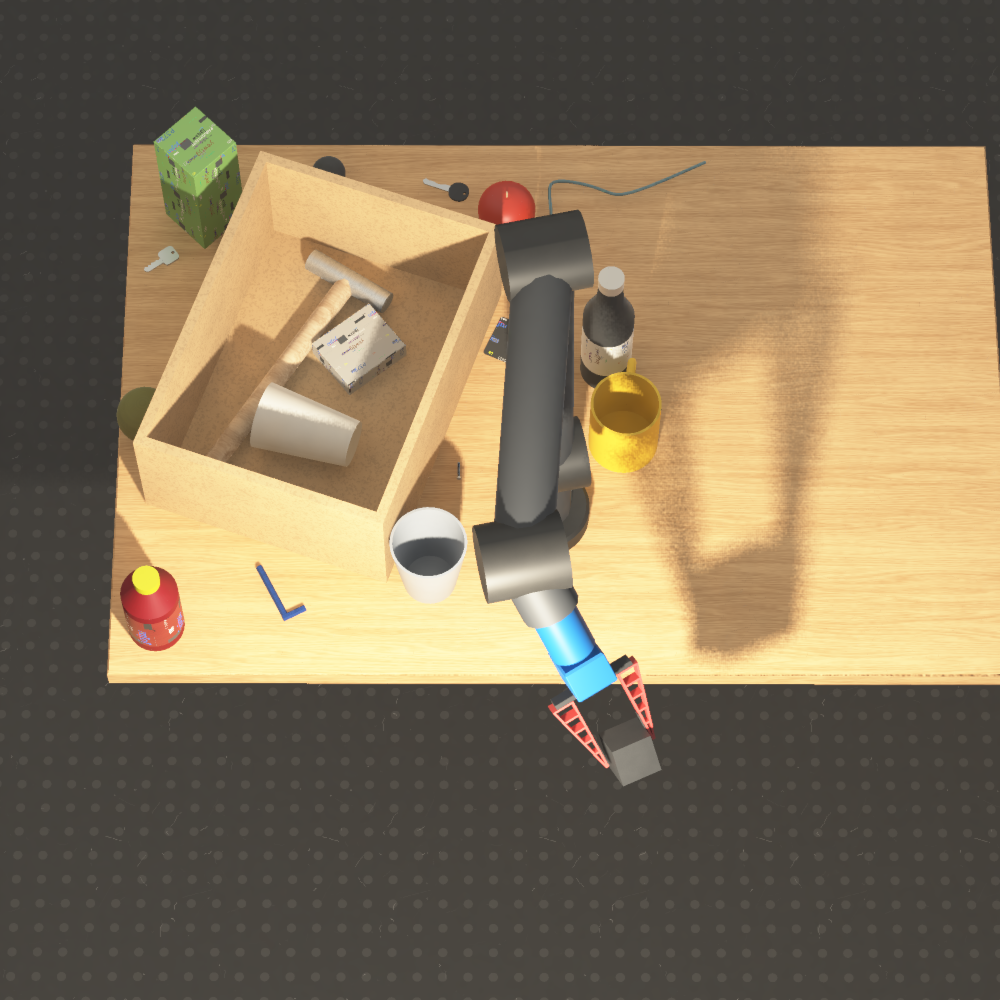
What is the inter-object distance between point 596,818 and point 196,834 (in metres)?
0.538

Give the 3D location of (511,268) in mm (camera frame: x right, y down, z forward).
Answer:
(12, -234, 3562)

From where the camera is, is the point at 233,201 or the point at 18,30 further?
the point at 18,30

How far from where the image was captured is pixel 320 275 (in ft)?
13.858

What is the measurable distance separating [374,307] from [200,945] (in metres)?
0.971

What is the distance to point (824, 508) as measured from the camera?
412.1 cm

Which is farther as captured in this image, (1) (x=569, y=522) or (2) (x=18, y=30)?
(2) (x=18, y=30)

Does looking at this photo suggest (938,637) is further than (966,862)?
No

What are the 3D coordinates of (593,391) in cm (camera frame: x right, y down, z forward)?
(10.8, -12.5, 406.8)

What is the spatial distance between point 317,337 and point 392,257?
13.6 centimetres

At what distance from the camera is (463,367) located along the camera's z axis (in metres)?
4.130

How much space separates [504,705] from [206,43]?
1139 mm

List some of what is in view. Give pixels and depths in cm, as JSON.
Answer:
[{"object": "key", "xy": [164, 258], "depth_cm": 424.9}]

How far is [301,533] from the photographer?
13.237 ft

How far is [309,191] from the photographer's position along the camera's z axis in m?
4.143

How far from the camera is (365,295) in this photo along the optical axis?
4204mm

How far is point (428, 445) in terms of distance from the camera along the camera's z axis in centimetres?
406.1

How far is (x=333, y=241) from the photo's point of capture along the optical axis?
423.8cm
